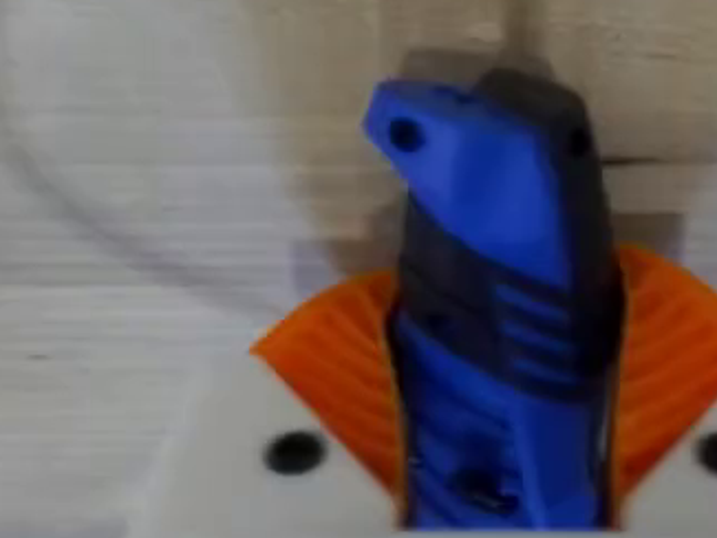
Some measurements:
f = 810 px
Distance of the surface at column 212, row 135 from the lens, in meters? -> approximately 0.193 m
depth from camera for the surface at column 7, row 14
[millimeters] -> approximately 185 mm
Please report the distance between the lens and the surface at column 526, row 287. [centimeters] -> approximately 17.0 cm
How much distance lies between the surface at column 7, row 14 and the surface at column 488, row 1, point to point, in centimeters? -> approximately 10.3 cm
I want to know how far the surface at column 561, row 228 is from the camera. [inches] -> approximately 6.6 in
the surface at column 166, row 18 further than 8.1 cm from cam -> yes
